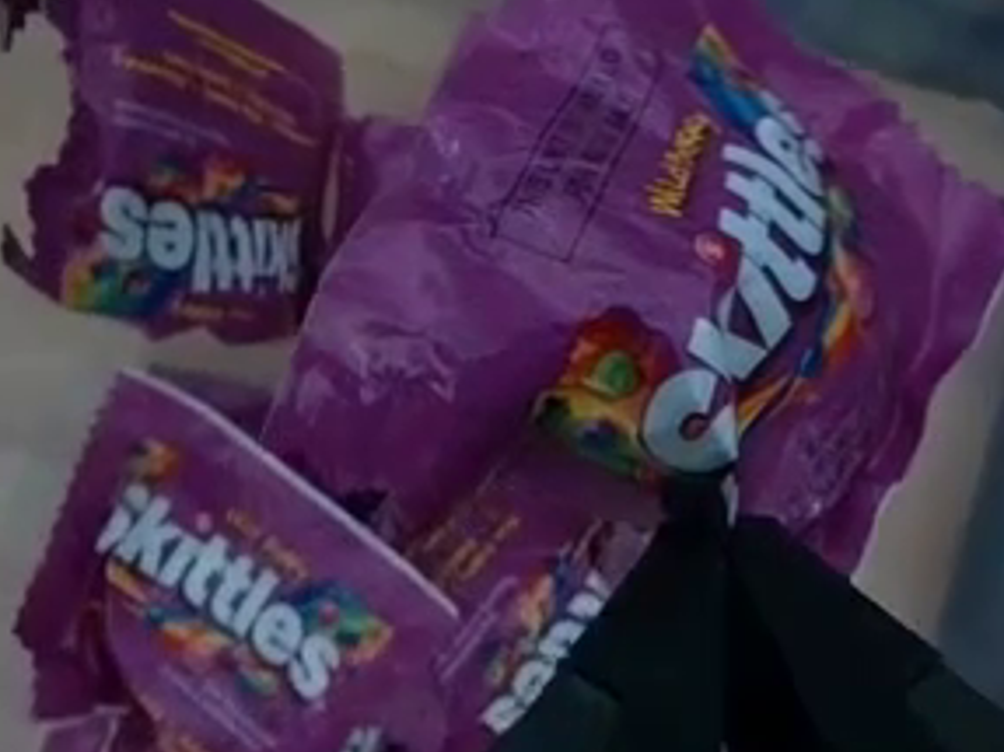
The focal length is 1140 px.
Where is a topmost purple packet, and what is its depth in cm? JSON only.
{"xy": [676, 260], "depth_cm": 10.2}
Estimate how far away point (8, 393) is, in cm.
23.7
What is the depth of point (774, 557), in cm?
9.3
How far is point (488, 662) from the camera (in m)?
0.219
